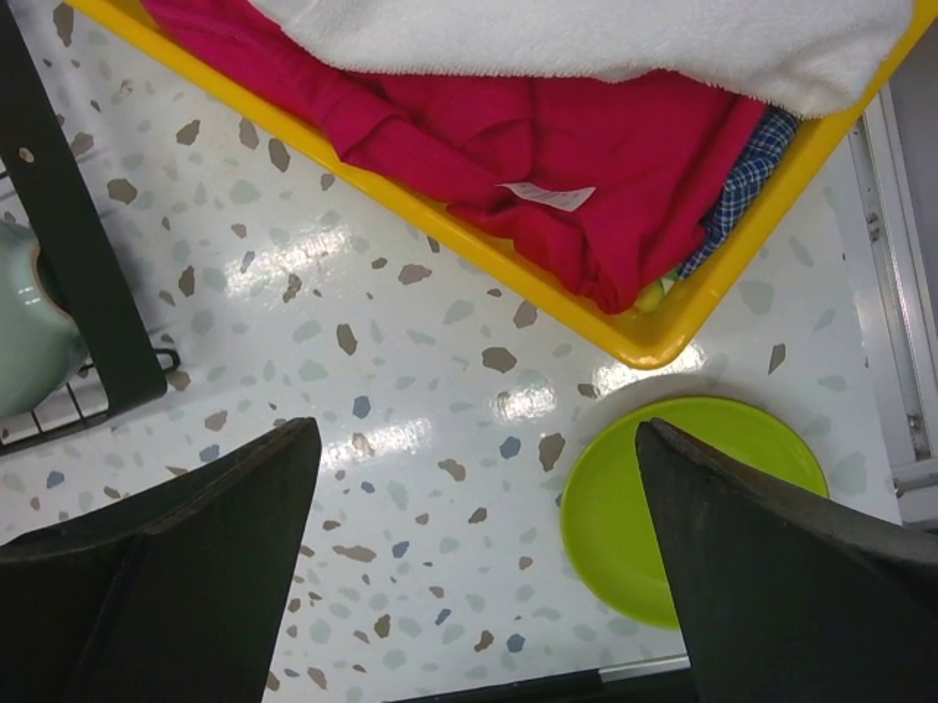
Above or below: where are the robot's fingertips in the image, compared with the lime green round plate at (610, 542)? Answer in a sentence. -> In the image, the robot's fingertips are above the lime green round plate at (610, 542).
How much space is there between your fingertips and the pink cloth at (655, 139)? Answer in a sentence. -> Distance from the claw tips to the pink cloth at (655, 139) is estimated at 18.1 centimetres.
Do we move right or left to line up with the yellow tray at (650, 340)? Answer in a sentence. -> To bring the tool in line with the yellow tray, nudge it right.
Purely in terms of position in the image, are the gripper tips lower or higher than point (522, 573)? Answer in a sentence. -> The gripper tips are higher in the image.
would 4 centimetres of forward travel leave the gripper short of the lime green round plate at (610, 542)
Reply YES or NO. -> YES
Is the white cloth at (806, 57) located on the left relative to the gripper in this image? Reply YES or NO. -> NO
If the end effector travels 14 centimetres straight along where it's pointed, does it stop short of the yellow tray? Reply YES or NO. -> NO
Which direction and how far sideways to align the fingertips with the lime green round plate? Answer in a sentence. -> Seen from the wrist camera, the lime green round plate is offset from the fingertips by 8.2 centimetres to the right.
